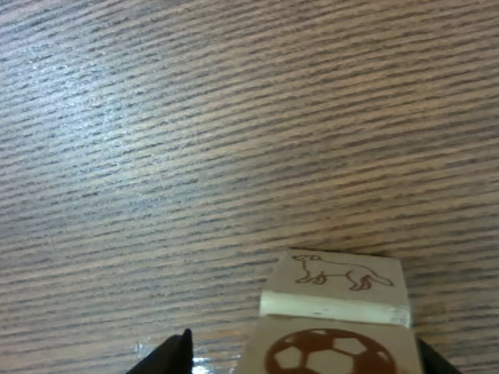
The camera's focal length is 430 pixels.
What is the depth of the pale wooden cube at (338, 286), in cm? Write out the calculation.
Actual size ≈ 3.0 cm
Edge pixels: (267, 281), (406, 292)
Size in pixels = √((406 - 267)² + (292 - 281)²) = 139 px
Distance = focal length · actual size / size in pixels = 430 · 3.0 / 139 = 9.3 cm
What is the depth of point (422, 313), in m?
0.117
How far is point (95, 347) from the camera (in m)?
0.134
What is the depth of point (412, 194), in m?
0.110
